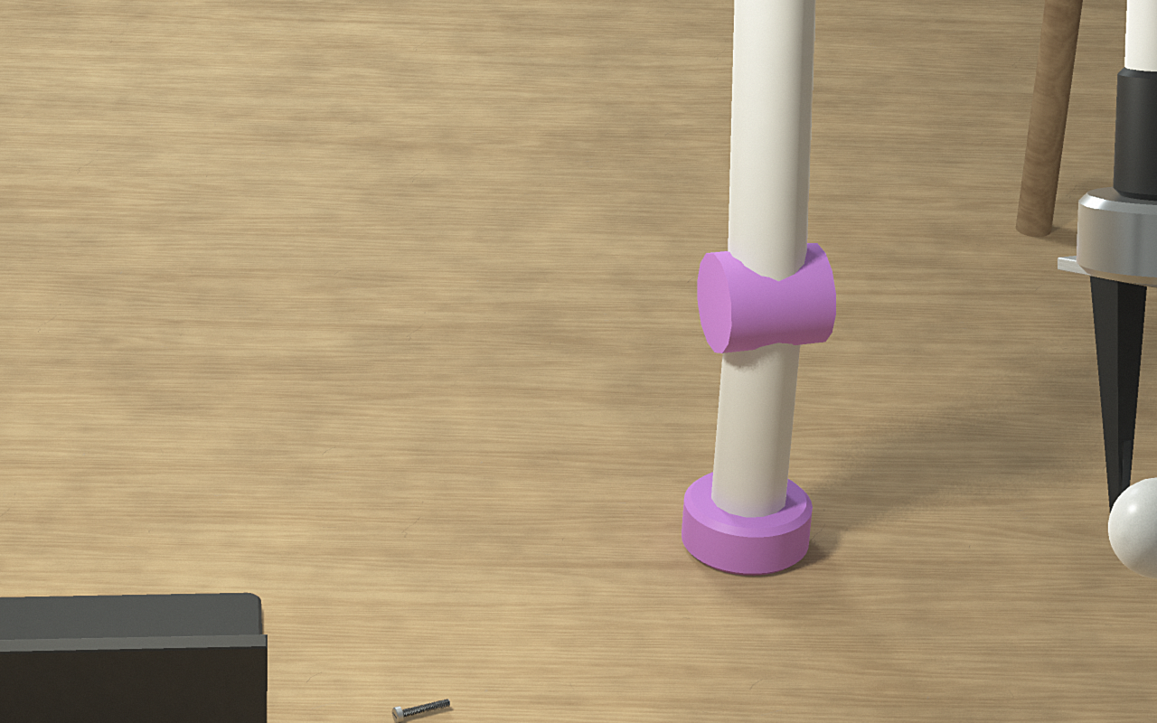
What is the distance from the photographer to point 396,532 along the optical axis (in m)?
1.924

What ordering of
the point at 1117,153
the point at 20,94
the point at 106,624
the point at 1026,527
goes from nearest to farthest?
the point at 1117,153 < the point at 106,624 < the point at 1026,527 < the point at 20,94

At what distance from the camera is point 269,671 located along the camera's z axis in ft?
5.848

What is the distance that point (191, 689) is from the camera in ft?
4.990

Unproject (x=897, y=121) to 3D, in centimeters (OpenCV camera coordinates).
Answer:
(26.8, -20.2, 252.8)

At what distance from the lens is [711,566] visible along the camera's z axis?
6.232ft

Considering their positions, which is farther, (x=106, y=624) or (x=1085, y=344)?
(x=1085, y=344)

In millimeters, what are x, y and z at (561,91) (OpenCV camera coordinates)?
(-14, -229, 2550)

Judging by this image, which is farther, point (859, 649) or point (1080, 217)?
point (859, 649)

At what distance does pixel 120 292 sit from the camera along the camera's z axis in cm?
219.5

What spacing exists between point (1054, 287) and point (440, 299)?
465 millimetres

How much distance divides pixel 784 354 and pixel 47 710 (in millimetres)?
536

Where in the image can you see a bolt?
[418,709]

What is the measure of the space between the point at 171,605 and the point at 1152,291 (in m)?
0.843

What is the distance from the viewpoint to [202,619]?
180.6cm

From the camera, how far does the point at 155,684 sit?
1.514 metres

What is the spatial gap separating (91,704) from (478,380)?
62.4cm

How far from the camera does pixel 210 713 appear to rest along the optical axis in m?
1.545
